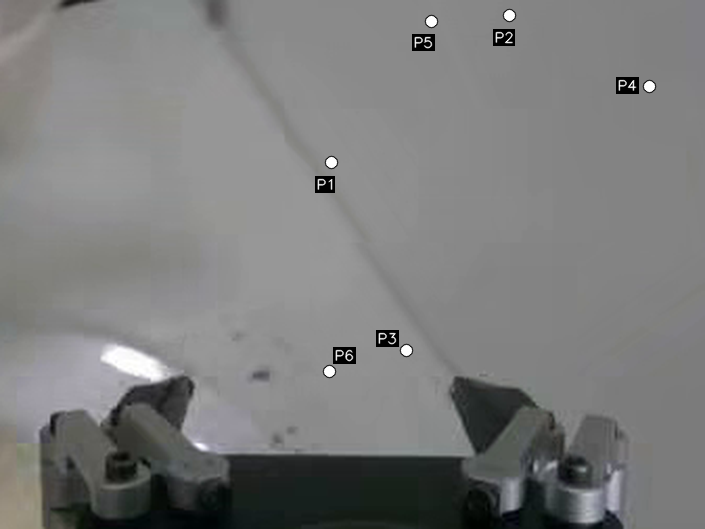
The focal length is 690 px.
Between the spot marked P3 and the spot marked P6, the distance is 6.7 cm.
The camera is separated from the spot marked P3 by 47.4 cm.
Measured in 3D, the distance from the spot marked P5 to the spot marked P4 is 15.5 cm.
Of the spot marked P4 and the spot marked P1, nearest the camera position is the spot marked P4.
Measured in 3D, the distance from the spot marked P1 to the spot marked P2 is 16.0 cm.
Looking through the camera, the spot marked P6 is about 43.2 cm away.
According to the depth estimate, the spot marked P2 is 46.1 cm from the camera.
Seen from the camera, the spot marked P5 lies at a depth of 48.6 cm.
